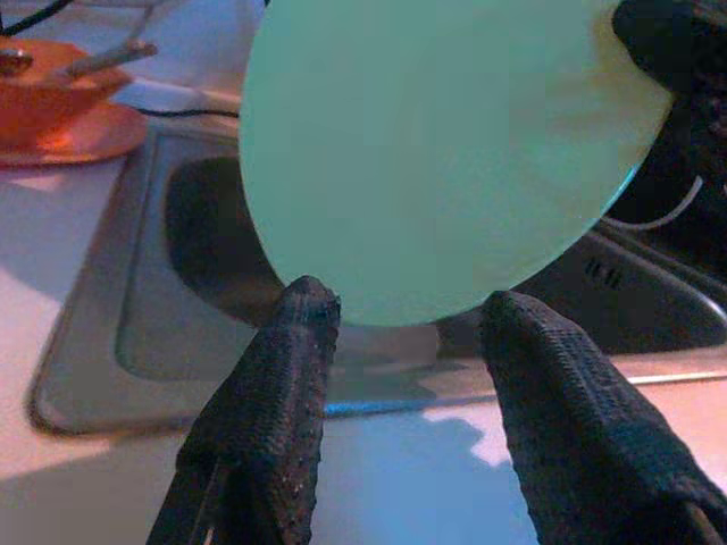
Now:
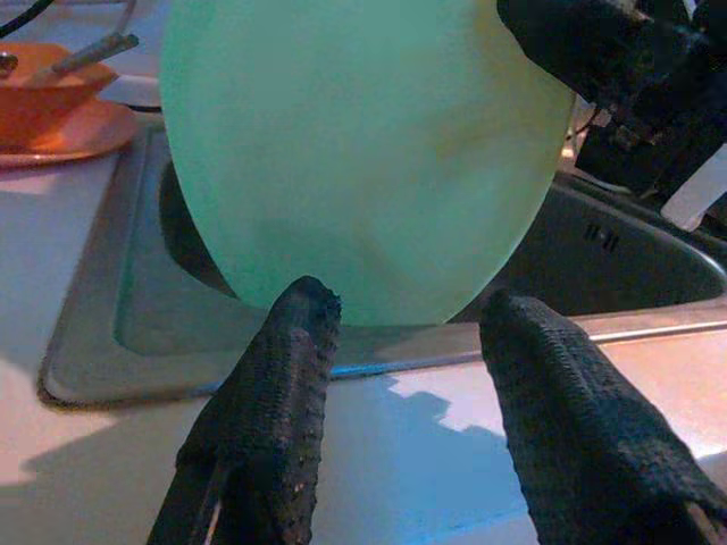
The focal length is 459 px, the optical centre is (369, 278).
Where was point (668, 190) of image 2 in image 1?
moved
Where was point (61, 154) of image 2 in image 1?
[67, 157]
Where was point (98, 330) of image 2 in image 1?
[96, 348]
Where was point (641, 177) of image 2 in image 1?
moved
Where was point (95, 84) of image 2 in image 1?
[107, 88]
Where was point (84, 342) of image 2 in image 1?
[81, 360]
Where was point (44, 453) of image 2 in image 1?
[32, 484]
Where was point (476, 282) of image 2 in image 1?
hidden
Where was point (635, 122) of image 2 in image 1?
moved
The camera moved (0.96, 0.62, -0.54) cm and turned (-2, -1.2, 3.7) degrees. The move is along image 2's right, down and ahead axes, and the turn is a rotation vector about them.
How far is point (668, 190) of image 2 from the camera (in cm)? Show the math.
In image 1: it moved, so can't triangulate
Depth: about 14.7 cm
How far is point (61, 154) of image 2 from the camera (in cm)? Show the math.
In image 1: (67, 157)
Lens distortion: small
Without the rotation = (67, 157) rotated by (2, 1.2, -3.7) degrees = (70, 161)
Disparity in x = 70 - 61 = 9 px, too small to triangulate
Depth: about 33.8 cm
